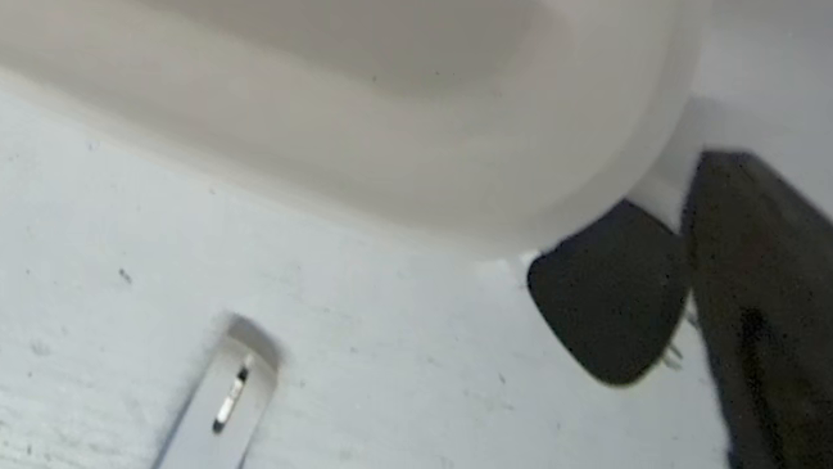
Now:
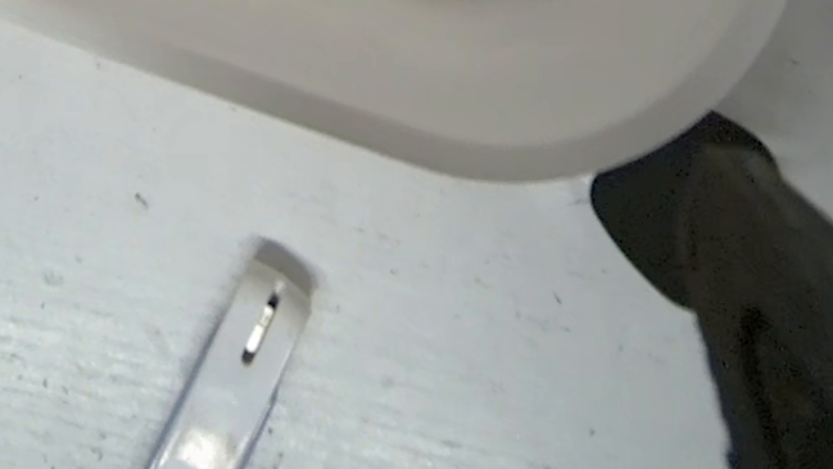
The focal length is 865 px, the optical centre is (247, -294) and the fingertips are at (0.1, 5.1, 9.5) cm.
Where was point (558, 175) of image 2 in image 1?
[503, 255]
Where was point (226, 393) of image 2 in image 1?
[197, 462]
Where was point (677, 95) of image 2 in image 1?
[597, 183]
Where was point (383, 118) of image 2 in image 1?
[347, 200]
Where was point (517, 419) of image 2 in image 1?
out of view
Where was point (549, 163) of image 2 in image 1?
[497, 241]
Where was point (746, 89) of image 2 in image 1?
[653, 180]
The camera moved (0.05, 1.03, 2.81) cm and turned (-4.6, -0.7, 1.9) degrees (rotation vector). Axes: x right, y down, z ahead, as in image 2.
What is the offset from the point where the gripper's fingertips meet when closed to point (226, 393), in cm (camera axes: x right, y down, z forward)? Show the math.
Match in image 1: (197, 462)
Lens distortion: small, but non-square pixels can throw off triangulation
Estimated depth ≈ 18.7 cm
Right of the camera ≈ -0.5 cm
Down from the camera ≈ 13.9 cm
From the fingertips = (right, down, depth) − fingertips = (-0.5, 13.9, 18.7) − (0.1, 5.1, 9.5) = (-0.6, 8.8, 9.2) cm
Would closing now pinch that exact spot? no
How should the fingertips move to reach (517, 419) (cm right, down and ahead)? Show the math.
Match in image 1: out of view, so can't triangulate
Estimated depth ≈ 17.9 cm
Right of the camera ≈ 5.6 cm
Down from the camera ≈ 13.8 cm
From the fingertips = (right, down, depth) − fingertips = (5.6, 13.8, 17.9) − (0.1, 5.1, 9.5) = (5.5, 8.7, 8.4) cm
Would closing now pinch that exact spot? no
